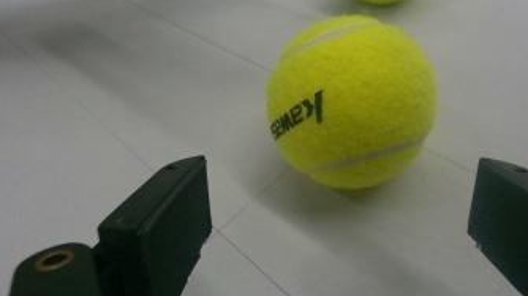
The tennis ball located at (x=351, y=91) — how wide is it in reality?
6.0 centimetres
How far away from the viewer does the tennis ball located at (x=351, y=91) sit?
10.8 centimetres
